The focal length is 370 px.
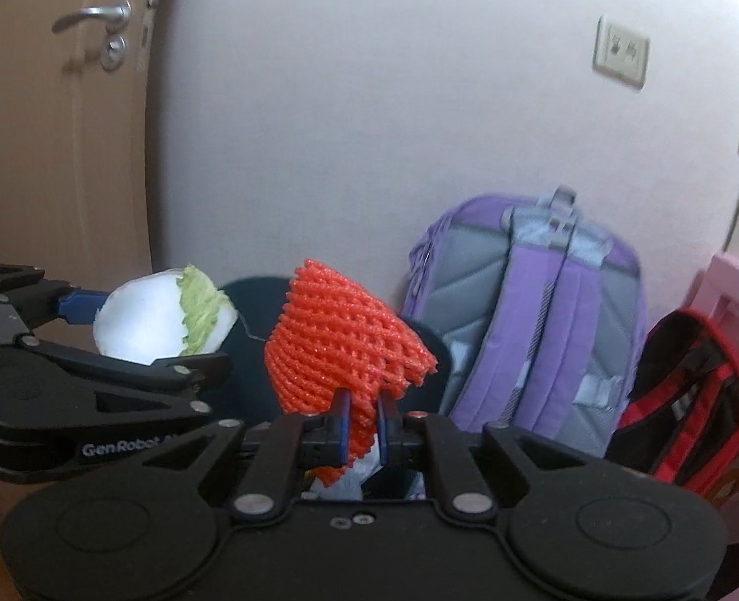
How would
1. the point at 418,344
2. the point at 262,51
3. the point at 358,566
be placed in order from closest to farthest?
the point at 358,566 → the point at 418,344 → the point at 262,51

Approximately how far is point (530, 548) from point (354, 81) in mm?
562

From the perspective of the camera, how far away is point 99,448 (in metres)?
0.073

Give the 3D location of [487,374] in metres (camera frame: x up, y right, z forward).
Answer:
(-0.082, 0.131, 0.392)

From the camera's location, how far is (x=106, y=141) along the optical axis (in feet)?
1.454

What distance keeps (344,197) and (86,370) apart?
508 millimetres

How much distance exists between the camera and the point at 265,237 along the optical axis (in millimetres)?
633

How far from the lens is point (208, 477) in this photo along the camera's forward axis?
0.207 ft

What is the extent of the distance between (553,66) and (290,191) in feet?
1.478

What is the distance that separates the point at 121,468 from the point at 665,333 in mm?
633

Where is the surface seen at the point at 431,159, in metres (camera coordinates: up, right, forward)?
(0.202, 0.090, 0.502)

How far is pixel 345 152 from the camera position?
1.739ft

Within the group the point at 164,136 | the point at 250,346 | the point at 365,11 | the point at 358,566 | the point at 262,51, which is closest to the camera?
the point at 358,566

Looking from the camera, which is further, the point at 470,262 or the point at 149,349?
the point at 470,262

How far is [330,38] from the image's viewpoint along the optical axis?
1.473 feet

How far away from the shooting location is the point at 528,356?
415mm

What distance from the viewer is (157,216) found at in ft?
2.215

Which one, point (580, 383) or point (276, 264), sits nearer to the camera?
point (580, 383)

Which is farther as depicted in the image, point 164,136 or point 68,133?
point 164,136

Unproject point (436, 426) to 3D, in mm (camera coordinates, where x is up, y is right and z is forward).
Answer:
(-33, 18, 94)

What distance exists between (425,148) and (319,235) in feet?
0.737

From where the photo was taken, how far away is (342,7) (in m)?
0.420

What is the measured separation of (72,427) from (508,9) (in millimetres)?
589
